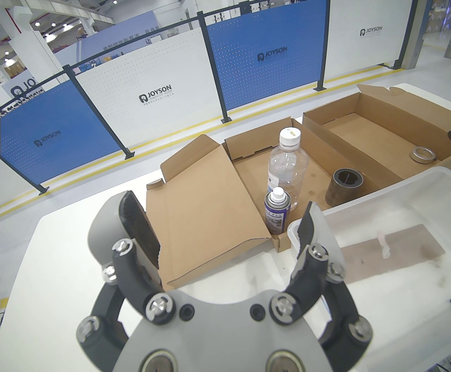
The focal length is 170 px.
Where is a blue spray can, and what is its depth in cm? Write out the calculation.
Location: (277, 210)
Endpoints: (265, 211), (290, 210)
Apparent span = sqrt((290 - 265)**2 + (211 - 210)**2) = 25 px
Physical span ~ 4.2 cm
Distance = focal length * physical span / apparent span = 170 * 4.2 / 25 = 28.6 cm
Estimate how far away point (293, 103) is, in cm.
227.2
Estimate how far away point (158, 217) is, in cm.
43.8
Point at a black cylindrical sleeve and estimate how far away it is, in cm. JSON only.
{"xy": [343, 187], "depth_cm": 30.2}
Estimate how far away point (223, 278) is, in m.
0.317
